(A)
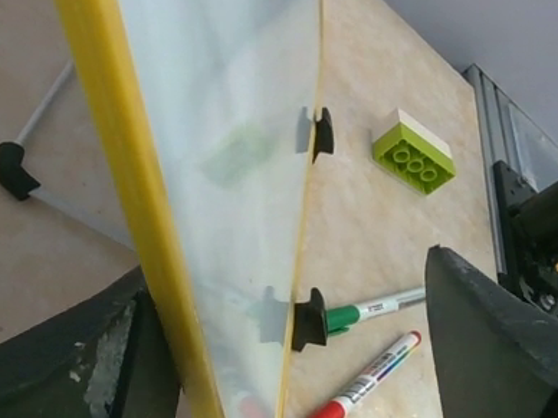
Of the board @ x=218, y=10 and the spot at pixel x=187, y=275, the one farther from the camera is the board @ x=218, y=10.
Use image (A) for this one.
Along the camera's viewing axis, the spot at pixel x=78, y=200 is 285 millimeters out.
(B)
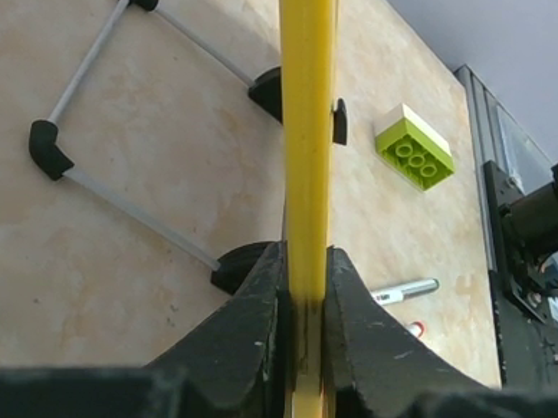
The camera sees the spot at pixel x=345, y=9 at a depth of 622 millimeters.
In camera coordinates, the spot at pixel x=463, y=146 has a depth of 668 millimeters.
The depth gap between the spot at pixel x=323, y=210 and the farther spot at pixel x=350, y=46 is 476 millimeters.
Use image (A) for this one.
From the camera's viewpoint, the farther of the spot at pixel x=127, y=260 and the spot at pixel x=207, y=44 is the spot at pixel x=127, y=260.
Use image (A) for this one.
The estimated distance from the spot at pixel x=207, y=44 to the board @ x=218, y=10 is 13 millimeters.
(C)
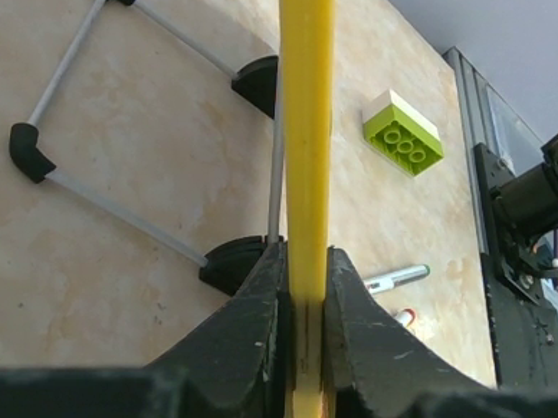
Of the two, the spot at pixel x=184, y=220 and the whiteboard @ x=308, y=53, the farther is the spot at pixel x=184, y=220.
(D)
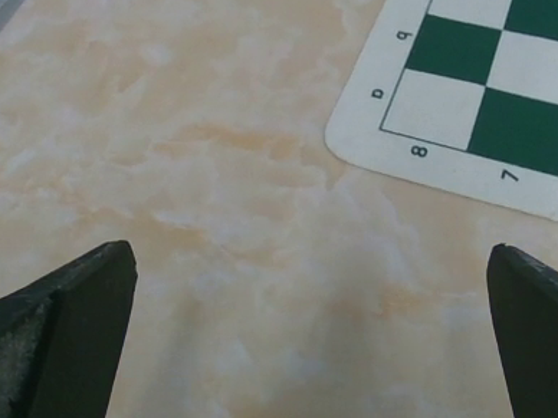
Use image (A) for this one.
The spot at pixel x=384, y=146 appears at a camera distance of 490 millimeters.
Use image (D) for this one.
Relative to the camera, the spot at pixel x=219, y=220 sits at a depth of 247 millimeters.
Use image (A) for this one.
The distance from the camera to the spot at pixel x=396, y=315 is 398 millimeters.
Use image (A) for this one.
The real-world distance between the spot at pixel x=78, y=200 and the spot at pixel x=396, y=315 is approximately 213 millimeters.
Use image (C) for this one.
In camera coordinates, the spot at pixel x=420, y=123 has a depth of 509 millimeters.
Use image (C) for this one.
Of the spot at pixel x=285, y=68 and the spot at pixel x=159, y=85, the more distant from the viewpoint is the spot at pixel x=159, y=85.
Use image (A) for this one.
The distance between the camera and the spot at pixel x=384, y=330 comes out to 382 millimeters.
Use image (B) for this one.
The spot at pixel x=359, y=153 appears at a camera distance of 480 millimeters.
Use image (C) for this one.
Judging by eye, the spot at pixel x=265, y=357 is 86 millimeters from the camera.
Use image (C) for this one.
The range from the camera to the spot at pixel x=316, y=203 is 96 millimeters.
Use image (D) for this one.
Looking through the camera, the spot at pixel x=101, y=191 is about 261 millimeters away.
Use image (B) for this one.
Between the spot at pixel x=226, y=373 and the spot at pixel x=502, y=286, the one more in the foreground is the spot at pixel x=226, y=373.
